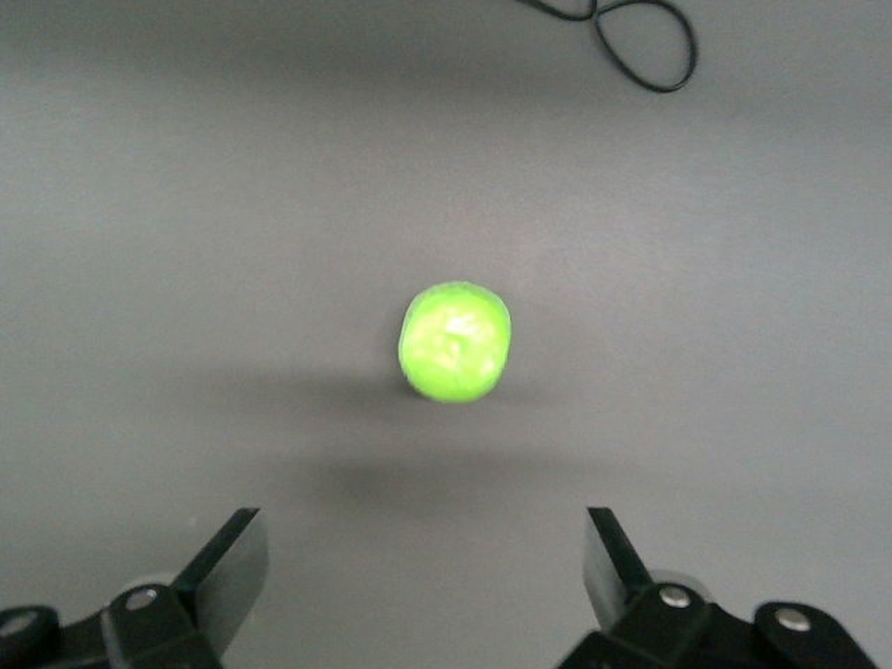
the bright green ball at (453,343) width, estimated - 6 cm
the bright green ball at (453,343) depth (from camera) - 29 cm
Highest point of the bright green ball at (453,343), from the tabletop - 7 cm
